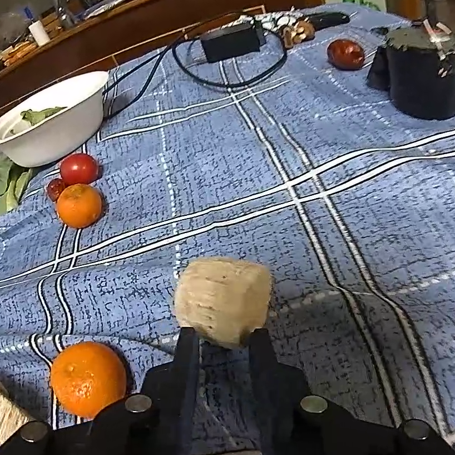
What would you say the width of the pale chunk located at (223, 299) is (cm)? 3.6 cm.
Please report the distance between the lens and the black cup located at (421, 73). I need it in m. 0.173 m.
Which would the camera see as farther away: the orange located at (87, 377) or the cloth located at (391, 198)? The cloth.
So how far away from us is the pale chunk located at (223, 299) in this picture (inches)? 4.7 in.
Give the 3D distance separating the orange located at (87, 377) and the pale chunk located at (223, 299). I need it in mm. 64 mm.
